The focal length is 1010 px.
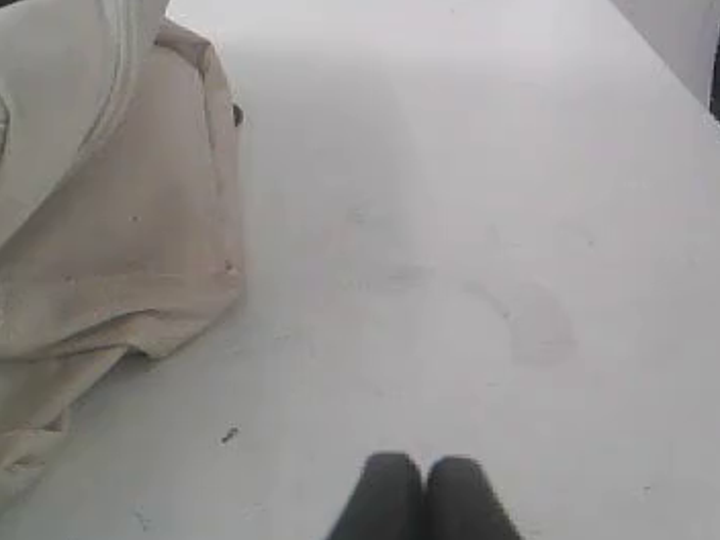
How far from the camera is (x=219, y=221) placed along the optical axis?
0.43m

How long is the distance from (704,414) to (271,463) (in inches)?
6.03

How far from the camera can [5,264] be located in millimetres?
356

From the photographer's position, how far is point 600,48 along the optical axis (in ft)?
2.08

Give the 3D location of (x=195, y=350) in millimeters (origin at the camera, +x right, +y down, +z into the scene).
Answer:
(-63, 31, 392)

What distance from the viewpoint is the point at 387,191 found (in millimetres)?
488

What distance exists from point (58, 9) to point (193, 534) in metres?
0.17

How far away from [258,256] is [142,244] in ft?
0.21

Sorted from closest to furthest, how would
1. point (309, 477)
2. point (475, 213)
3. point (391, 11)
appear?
point (309, 477) → point (475, 213) → point (391, 11)

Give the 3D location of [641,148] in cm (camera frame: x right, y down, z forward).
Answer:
(14.7, -6.3, 51.8)

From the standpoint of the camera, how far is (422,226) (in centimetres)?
46.1

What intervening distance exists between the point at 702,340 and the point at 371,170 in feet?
0.63

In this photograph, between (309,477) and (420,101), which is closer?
(309,477)

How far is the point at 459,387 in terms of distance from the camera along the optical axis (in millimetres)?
369

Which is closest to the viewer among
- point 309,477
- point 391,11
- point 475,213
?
point 309,477

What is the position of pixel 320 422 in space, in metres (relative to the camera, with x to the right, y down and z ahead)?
(-0.014, 0.054, 0.356)

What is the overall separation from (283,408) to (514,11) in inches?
16.55

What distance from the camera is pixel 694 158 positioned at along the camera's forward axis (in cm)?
50.6

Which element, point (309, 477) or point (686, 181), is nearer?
point (309, 477)

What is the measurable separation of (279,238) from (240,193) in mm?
43

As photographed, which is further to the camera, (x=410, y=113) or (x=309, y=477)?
(x=410, y=113)

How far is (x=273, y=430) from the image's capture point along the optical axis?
353 millimetres

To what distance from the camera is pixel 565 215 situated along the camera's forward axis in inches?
18.32
